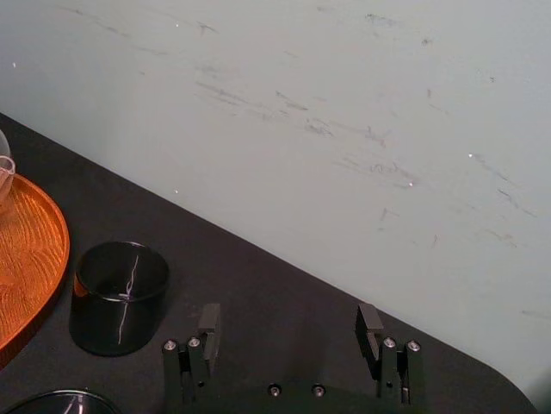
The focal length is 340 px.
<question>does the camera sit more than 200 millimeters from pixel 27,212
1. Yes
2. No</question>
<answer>1</answer>
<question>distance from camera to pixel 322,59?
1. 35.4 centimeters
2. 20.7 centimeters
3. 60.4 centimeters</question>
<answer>1</answer>
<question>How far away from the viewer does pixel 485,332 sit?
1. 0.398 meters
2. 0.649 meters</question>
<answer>1</answer>
